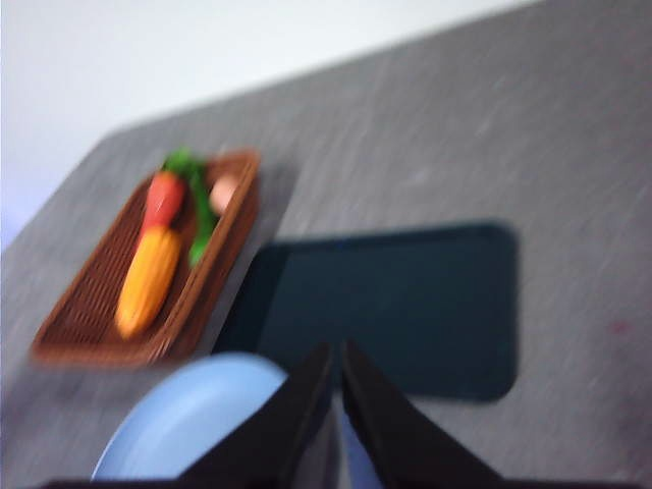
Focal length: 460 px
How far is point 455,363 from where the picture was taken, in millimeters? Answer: Approx. 331 mm.
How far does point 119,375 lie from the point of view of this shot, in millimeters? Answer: Approx. 480 mm.
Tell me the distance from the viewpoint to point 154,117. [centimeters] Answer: Approx. 96 cm.
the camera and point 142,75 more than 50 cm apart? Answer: Yes.
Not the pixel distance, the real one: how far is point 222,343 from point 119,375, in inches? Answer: Approx. 5 in.
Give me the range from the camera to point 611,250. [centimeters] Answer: Approx. 34 cm.
